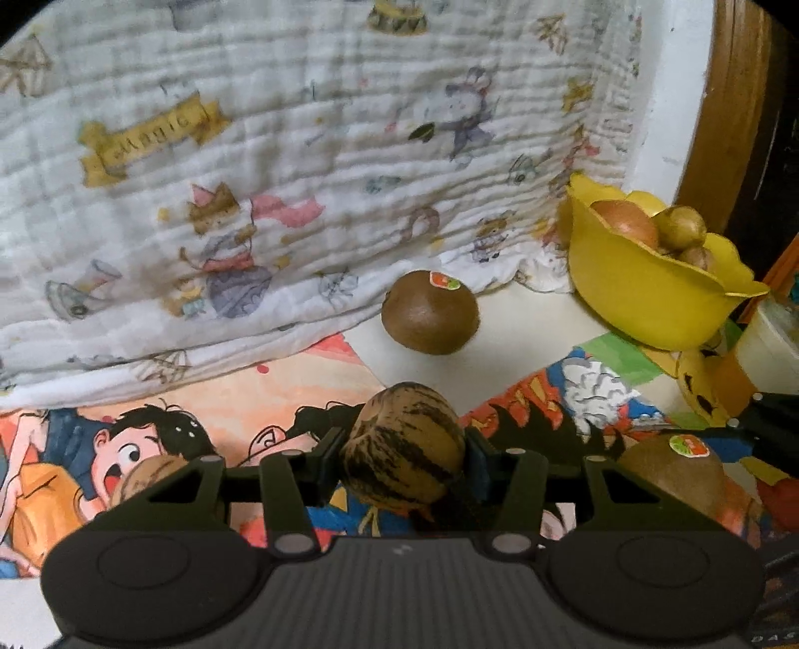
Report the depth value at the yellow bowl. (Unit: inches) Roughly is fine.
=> About 9 inches
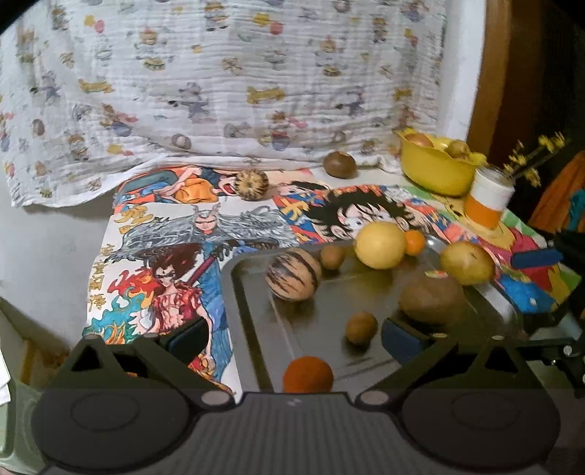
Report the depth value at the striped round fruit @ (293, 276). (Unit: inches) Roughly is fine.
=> About 9 inches
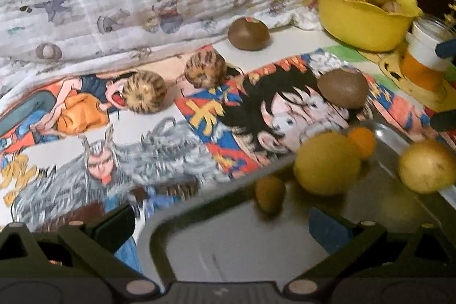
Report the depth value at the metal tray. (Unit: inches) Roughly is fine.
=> About 9 inches
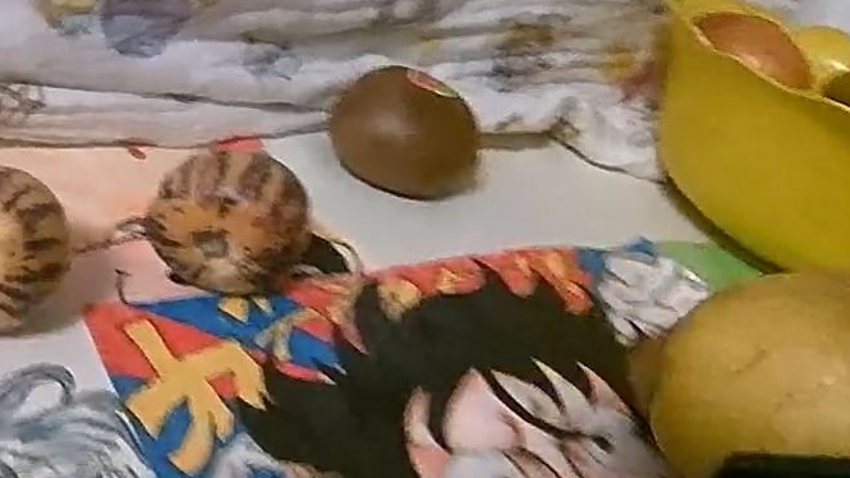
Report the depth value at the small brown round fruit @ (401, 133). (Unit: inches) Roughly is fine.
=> About 15 inches
